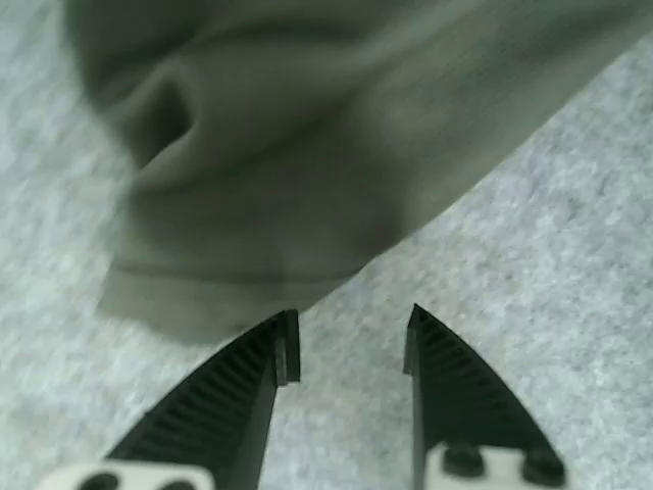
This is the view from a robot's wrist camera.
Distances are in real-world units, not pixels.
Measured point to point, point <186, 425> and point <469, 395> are 2.2 inches apart.
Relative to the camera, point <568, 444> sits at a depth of 7.6 inches.
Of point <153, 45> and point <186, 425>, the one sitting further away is point <153, 45>.
